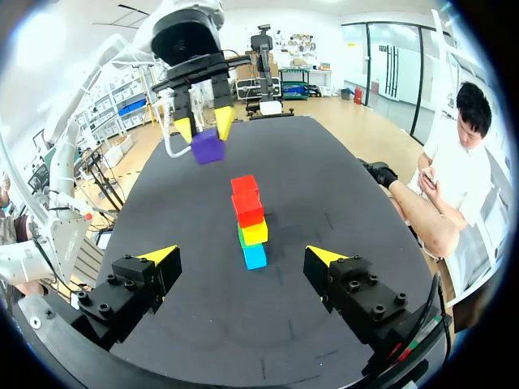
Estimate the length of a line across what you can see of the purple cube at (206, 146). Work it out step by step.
Physical span ≈ 3.6 cm
Endpoints: (191, 150), (223, 142)
Span in pixels = √((223 - 191)² + (150 - 142)²) = 33 px
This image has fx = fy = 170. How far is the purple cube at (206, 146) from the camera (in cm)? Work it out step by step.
Distance from the camera = focal length · physical span / span in pixels = 170 · 3.6 / 33 = 18.5 cm
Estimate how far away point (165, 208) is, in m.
0.366
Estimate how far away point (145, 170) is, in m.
0.506
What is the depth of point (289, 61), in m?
3.380
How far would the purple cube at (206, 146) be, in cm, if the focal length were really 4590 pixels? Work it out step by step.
Distance from the camera = focal length · physical span / span in pixels = 4590 · 3.6 / 33 = 500.7 cm
